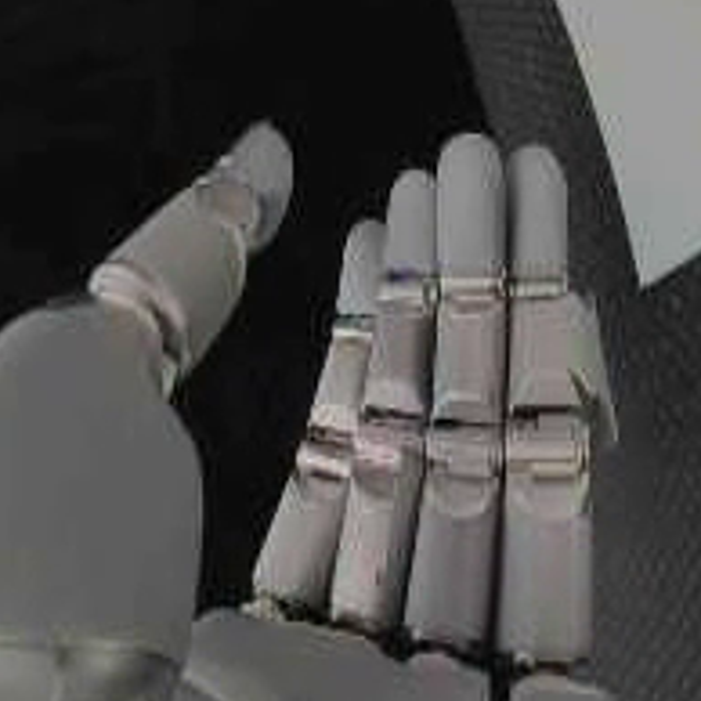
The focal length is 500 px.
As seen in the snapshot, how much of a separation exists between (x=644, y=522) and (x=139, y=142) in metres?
0.777

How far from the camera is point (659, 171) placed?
19.7 cm

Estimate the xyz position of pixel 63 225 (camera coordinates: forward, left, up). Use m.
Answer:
(0.705, 0.464, 0.167)

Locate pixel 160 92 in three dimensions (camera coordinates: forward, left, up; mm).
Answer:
(748, 308, 354)

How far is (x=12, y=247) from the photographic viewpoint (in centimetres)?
70.2

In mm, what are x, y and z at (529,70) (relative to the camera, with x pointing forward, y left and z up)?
(310, -126, 147)

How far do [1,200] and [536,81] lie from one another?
858 mm

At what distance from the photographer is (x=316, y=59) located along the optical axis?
0.729 m

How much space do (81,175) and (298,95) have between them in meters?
0.378

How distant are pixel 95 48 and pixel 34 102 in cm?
14.8

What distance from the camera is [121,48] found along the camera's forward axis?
30.44 inches

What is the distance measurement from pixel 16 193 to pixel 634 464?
0.920 meters

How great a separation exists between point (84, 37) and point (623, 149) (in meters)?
0.944

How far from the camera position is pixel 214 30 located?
0.769 m

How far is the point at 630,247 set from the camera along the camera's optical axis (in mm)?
235

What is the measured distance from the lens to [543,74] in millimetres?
290

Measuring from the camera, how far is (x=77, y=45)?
78.4 centimetres

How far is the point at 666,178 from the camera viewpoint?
0.633ft
